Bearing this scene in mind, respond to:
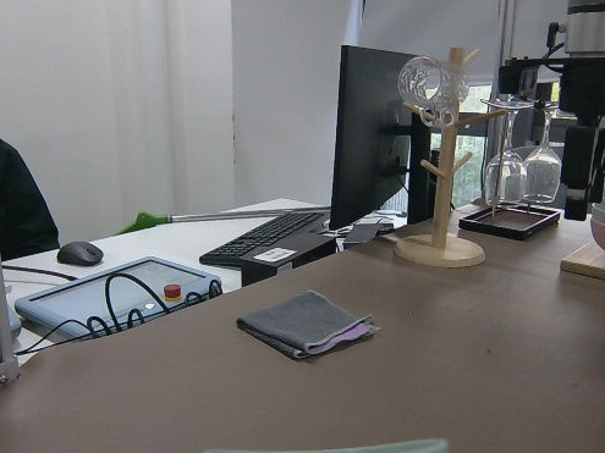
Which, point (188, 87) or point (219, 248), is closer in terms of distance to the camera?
point (219, 248)

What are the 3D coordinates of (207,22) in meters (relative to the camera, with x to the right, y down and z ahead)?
(-0.401, -0.858, 2.406)

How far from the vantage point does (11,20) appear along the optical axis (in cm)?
233.4

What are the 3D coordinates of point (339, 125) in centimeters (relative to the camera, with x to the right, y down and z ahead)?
(6.0, -16.8, 94.8)

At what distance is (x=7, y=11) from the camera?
7.602 feet

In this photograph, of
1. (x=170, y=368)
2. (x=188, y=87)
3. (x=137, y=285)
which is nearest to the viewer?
(x=170, y=368)

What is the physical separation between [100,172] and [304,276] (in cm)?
215.3

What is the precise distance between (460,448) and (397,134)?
0.845m

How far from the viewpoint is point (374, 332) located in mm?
670

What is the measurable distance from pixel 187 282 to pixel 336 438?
59.9 centimetres

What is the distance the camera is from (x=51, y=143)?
253.8 centimetres

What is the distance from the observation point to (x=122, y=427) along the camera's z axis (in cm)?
48.0

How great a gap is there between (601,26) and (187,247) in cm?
96.2

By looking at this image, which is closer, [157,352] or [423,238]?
[157,352]

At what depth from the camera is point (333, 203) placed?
3.255 feet

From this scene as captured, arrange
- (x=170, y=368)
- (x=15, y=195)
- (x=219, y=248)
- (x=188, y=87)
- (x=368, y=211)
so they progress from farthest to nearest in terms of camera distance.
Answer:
(x=188, y=87), (x=15, y=195), (x=219, y=248), (x=368, y=211), (x=170, y=368)

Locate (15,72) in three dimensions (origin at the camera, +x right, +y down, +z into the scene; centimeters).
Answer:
(-120.8, -64.8, 237.7)

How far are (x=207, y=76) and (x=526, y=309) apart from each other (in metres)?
2.001

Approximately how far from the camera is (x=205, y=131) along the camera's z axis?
2523 millimetres

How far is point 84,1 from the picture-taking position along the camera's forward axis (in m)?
2.549

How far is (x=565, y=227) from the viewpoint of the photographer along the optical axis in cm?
115.0

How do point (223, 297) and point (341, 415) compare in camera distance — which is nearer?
point (341, 415)

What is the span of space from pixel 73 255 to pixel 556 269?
0.935 metres
